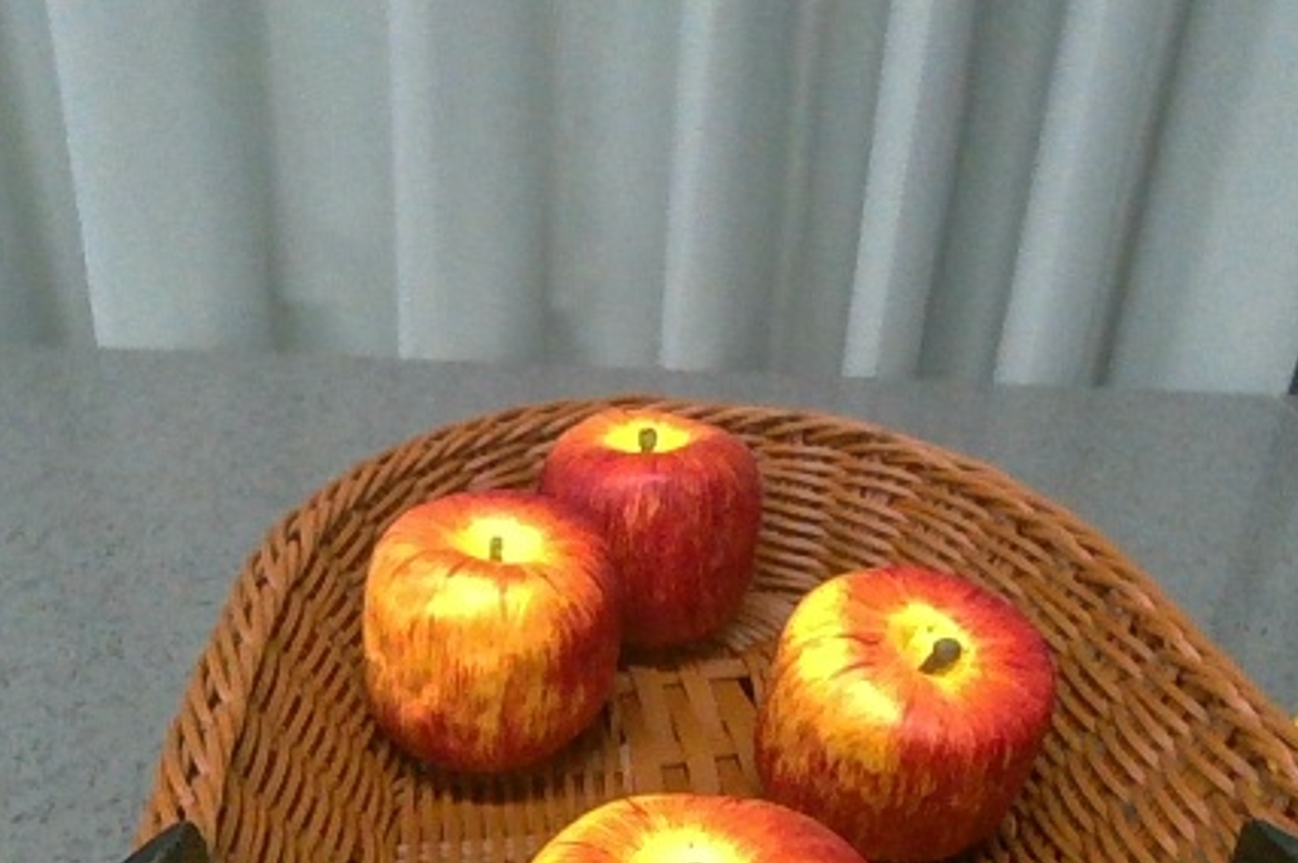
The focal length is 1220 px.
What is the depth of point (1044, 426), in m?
0.602
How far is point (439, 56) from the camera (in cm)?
57.8
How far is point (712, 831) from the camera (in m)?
0.221
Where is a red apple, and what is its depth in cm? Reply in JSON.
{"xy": [670, 484], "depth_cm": 34.1}
